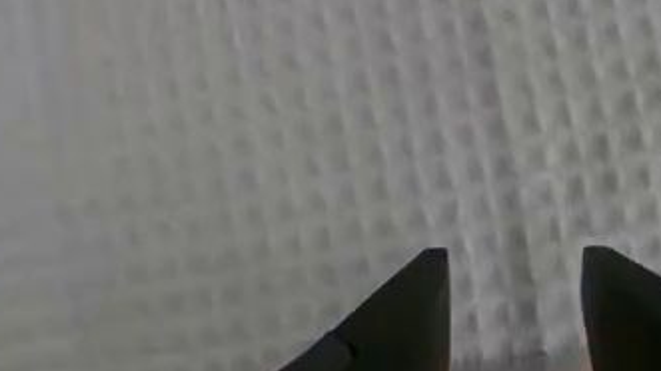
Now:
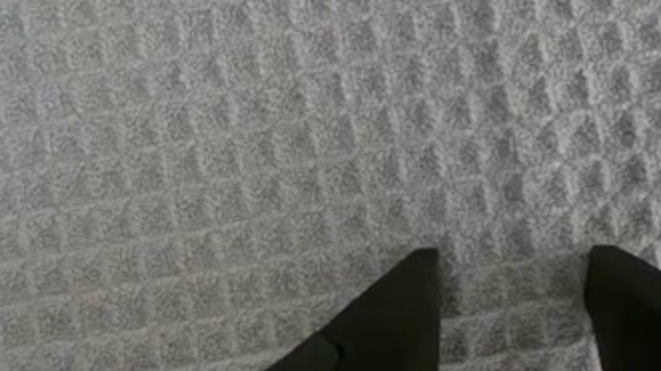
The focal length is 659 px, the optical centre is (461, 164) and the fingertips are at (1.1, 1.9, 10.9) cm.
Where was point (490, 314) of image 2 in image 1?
[496, 297]
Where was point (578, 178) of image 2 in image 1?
[564, 186]
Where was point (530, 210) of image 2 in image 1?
[525, 213]
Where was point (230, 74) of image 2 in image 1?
[281, 106]
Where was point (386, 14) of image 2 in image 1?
[408, 56]
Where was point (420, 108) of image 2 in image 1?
[436, 132]
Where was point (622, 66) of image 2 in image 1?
[597, 97]
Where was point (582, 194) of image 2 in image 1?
[567, 199]
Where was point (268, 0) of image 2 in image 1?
[313, 45]
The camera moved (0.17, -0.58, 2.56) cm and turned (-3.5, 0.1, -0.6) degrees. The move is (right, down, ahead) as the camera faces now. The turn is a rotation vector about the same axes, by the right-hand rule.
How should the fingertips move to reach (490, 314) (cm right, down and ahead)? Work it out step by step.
Same point in image 1: (496, 297)
Lens distortion: small
Without the rotation = (496, 297) rotated by (3.5, -0.1, 0.6) degrees = (493, 256)
Parallax in y = 256 - 314 = -58 px
Pixels from centre = 256 - 164 = 92 px
Depth = (focal length × move down - pixels from centre × move ahead) / parallax = (659 × (-0.58) - 92 × 2.56) / (-58) = (-382.22 - 235.52) / (-58) = -617.74 / (-58) = 10.7 cm
Right of the camera = (x - centre x) × depth / focal length = (490 - 461) × 10.7 / 659 = 0.5 cm
Down from the camera = (y - centre y) × depth / focal length = (314 - 164) × 10.7 / 659 = 2.4 cm
Offset = (right, down, depth) - fingertips = (0.5, 2.4, 10.7) - (1.1, 1.9, 10.9) = (-0.6, 0.5, -0.2) cm
Is that point where the fingertips would close? yes
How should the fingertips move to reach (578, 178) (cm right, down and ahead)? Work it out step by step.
Same point in image 1: (564, 186)
Lens distortion: small
Without the rotation = (564, 186) rotated by (3.5, -0.1, 0.6) degrees = (563, 147)
Parallax in y = 147 - 178 = -31 px
Pixels from centre = 147 - 164 = -17 px
Depth = (focal length × move down - pixels from centre × move ahead) / parallax = (659 × (-0.58) - (-17) × 2.56) / (-31) = (-382.22 - (-43.52)) / (-31) = -338.7 / (-31) = 10.9 cm
Right of the camera = (x - centre x) × depth / focal length = (578 - 461) × 10.9 / 659 = 1.9 cm
Down from the camera = (y - centre y) × depth / focal length = (178 - 164) × 10.9 / 659 = 0.2 cm
Offset = (right, down, depth) - fingertips = (1.9, 0.2, 10.9) - (1.1, 1.9, 10.9) = (0.8, -1.7, 0.0) cm
Is that point where the fingertips would close? maybe
